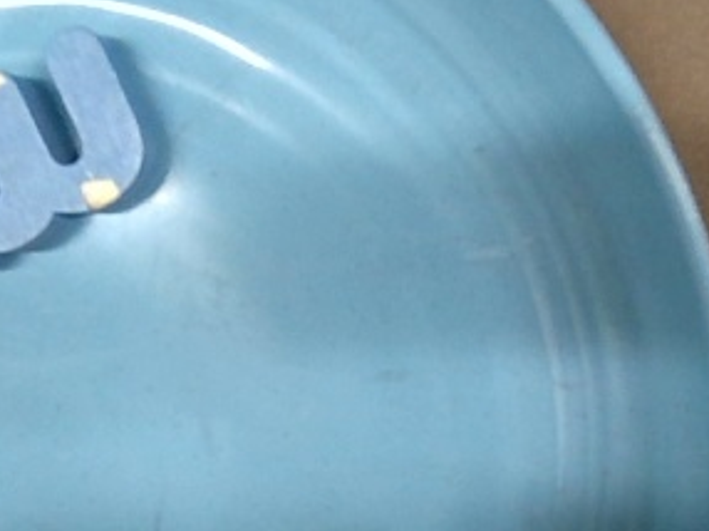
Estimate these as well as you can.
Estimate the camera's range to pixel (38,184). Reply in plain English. Measured from the camera, pixel (38,184) is 143 millimeters away.
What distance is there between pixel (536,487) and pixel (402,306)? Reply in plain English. The actual distance between pixel (536,487) and pixel (402,306) is close to 34 millimeters.
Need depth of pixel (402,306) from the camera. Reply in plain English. The distance between the camera and pixel (402,306) comes out to 145 millimeters.
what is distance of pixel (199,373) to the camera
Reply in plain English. The estimated depth of pixel (199,373) from the camera is 149 millimeters.
